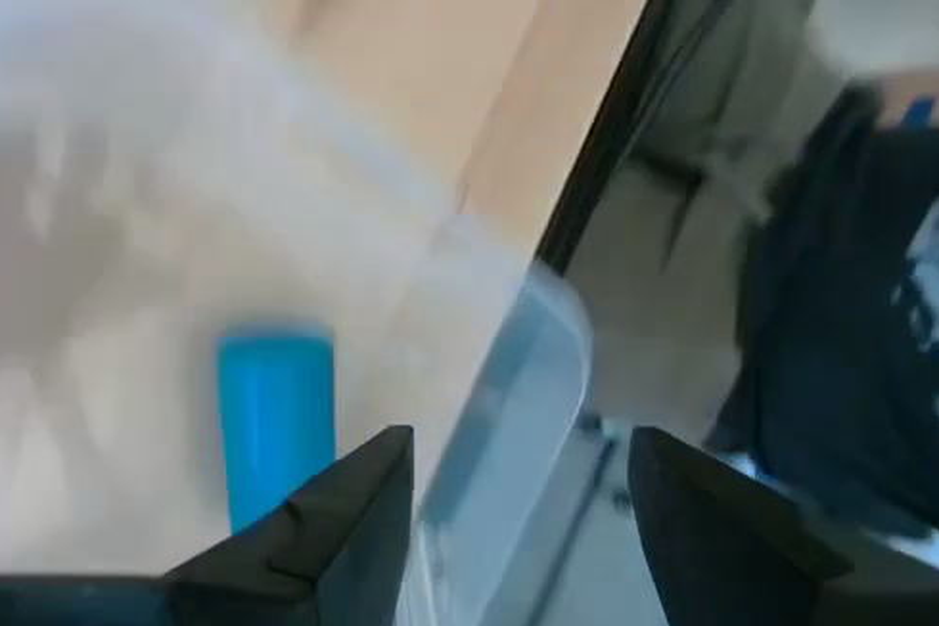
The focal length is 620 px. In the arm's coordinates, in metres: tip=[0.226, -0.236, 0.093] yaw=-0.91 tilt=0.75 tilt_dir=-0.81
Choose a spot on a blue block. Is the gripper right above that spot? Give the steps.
Blue block: pixel (276, 418)
Going straight down, the gripper lands at: (265, 341)
Gap right in the picture ≈ -0.002 m
Gap up in the picture ≈ -0.021 m
Picture right, in the arm's axes = (cos(yaw), sin(yaw)) = (cos(-0.91), sin(-0.91)) = (0.614, -0.790)
Picture up, in the arm's axes = (-sin(yaw), cos(yaw)) = (0.790, 0.614)
Move = gap right × picture right + gap up × picture up = -0.002 × (0.614, -0.790) + (-0.021) × (0.790, 0.614) = (-0.018, -0.011) m
Goal = tip + move = (0.226, -0.236) + (-0.018, -0.011) = (0.208, -0.247) m
Length of the move = √((-0.018)² + (-0.011)²) = 0.021 m
Lined up (within 0.02 m)? 0.021 ≥ 0.02, so no
